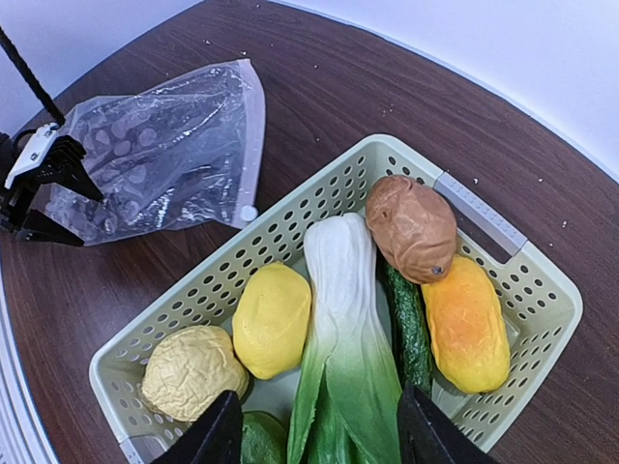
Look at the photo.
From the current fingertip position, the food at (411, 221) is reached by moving 6.0cm right, 1.0cm up and 12.7cm forward.
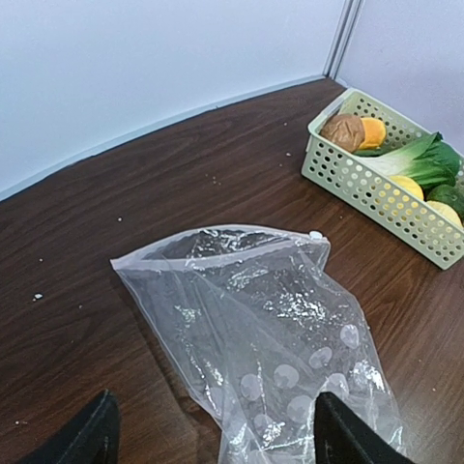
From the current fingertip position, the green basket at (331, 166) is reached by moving 15.8cm right, 0.8cm up and 36.5cm forward.
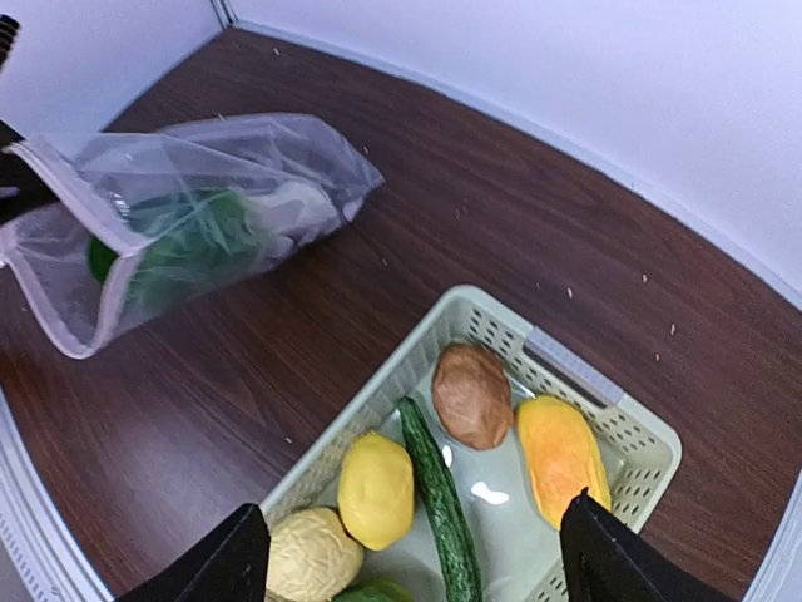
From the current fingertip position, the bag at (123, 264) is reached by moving 13.8cm left, 3.3cm up and 10.1cm forward.
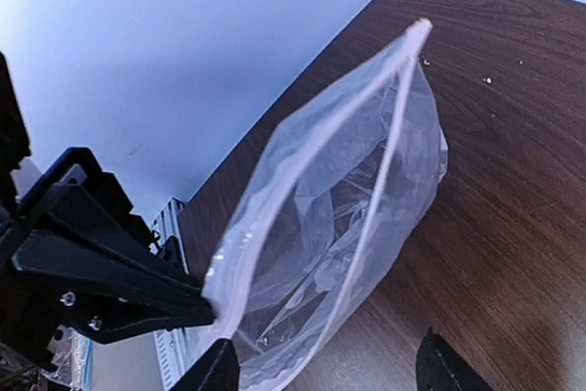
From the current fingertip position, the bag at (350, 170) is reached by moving 0.7cm right, 4.2cm up and 3.3cm forward.
